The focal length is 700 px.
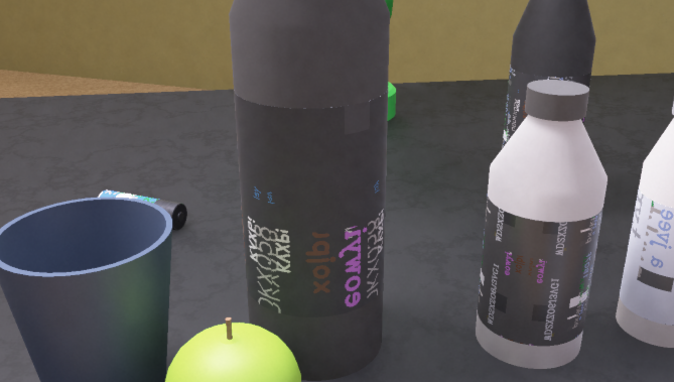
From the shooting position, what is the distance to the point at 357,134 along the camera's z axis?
323 mm

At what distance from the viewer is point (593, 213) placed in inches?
13.69

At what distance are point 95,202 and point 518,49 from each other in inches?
12.56

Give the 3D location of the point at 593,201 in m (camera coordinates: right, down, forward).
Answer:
(0.127, 0.005, 0.344)

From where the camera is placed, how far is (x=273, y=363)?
30.3cm

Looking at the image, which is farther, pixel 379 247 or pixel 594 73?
pixel 594 73

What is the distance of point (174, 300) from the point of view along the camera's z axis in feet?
1.455

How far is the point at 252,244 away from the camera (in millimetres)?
355

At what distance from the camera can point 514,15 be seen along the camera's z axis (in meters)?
2.759

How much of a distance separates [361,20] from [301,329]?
6.20 inches

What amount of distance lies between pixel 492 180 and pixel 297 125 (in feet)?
0.369

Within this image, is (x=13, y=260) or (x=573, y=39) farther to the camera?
(x=573, y=39)

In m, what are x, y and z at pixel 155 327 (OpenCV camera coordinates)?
(-0.087, 0.065, 0.335)

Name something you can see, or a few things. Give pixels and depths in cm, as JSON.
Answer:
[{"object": "cup", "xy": [95, 311], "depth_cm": 30.5}, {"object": "bottle", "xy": [541, 232], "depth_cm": 34.6}]

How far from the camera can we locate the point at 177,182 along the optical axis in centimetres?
62.2

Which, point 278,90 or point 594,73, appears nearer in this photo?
point 278,90

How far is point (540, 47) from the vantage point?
49.7cm

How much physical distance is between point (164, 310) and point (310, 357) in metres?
0.079
